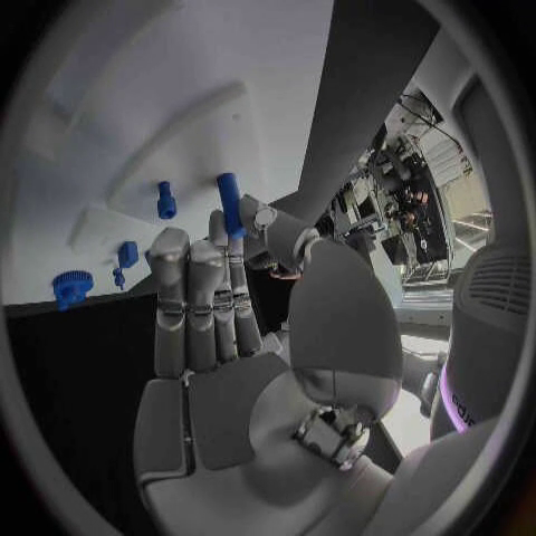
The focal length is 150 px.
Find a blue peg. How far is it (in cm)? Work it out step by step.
Location: (229, 203)
Edge pixels: (225, 173), (237, 238)
Span in pixels = sqrt((237 - 225)^2 + (238 - 173)^2) = 66 px
Physical span ≈ 4.7 cm
Depth = focal length * physical span / span in pixels = 150 * 4.7 / 66 = 10.7 cm
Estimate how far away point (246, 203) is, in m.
0.10
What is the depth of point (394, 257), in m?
2.26
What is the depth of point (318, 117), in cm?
10.1
